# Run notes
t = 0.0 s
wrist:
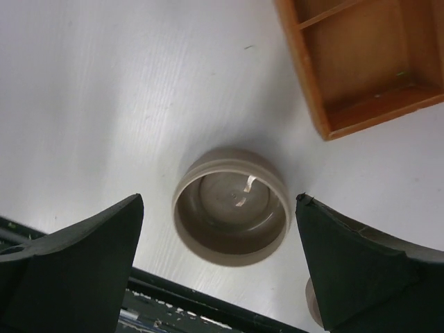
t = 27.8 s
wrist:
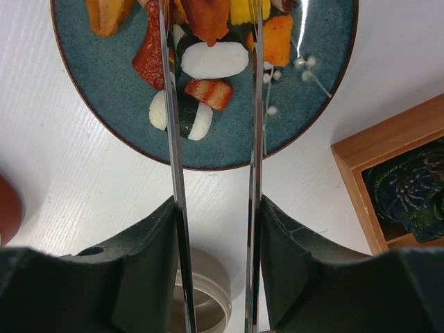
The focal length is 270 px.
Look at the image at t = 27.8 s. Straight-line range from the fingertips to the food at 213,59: ten centimetres.
